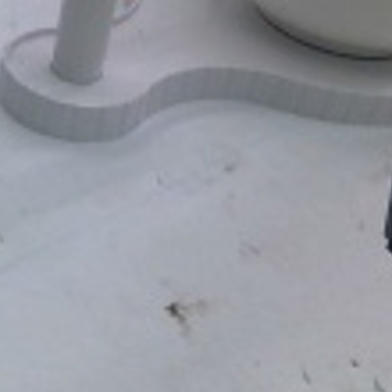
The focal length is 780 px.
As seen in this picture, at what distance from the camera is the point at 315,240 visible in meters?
0.275

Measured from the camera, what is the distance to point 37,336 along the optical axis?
0.693 ft

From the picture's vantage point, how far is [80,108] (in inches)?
10.84

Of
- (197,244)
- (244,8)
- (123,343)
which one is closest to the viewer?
(123,343)

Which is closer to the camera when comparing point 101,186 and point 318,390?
point 318,390

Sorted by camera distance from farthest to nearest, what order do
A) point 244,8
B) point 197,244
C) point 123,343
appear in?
point 244,8
point 197,244
point 123,343

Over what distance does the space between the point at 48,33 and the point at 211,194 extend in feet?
0.313

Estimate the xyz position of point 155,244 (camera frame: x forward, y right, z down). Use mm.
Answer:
(252, -14, 15)

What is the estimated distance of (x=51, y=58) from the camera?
29.4cm

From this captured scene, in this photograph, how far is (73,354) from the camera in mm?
210

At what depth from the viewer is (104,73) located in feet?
0.976

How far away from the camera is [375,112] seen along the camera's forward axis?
1.110 ft

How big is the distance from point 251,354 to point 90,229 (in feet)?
0.201

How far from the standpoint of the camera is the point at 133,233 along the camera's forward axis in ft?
0.829

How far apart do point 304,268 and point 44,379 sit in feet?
0.319

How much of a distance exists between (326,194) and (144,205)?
2.81 inches

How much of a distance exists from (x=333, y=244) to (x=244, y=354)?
0.211 feet

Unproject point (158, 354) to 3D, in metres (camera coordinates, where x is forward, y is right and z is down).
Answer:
(0.219, -0.011, 0.043)

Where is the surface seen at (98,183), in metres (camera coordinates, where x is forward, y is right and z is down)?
(0.266, -0.034, -0.004)

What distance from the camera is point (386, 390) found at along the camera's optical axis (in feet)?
0.764

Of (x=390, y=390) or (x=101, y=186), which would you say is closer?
(x=390, y=390)

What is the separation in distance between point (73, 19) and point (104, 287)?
0.330 feet
